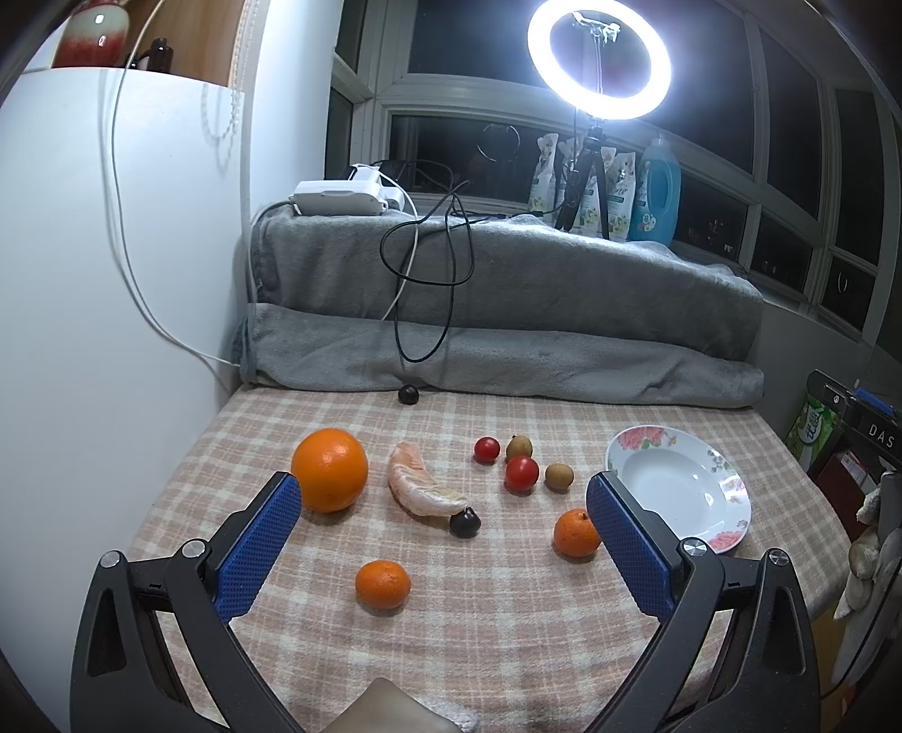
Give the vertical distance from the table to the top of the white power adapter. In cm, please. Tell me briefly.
Its top is 25.7 cm up.
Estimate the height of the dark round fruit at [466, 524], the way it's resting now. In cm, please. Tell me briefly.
It stands 1.5 cm high.
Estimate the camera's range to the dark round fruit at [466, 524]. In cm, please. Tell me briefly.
Its depth is about 25.4 cm.
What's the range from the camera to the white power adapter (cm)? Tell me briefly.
Approximately 39.6 cm.
